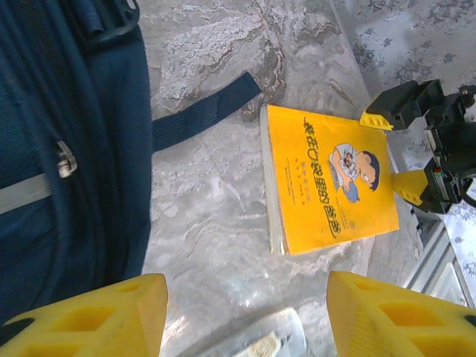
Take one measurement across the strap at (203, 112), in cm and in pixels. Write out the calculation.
Physical size ~ 2.3 cm
Edges: (198, 102), (210, 126)
Size in the image = sqrt((210 - 198)**2 + (126 - 102)**2) = 27 px
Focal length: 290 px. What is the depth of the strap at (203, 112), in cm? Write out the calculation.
Distance = focal length * physical size / size in the image = 290 * 2.3 / 27 = 24.7 cm
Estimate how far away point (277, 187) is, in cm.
27.5
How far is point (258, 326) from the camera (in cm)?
24.7
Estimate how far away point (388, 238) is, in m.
0.39
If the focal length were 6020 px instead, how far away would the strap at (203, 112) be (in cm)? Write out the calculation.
Distance = focal length * physical size / size in the image = 6020 * 2.3 / 27 = 512.8 cm
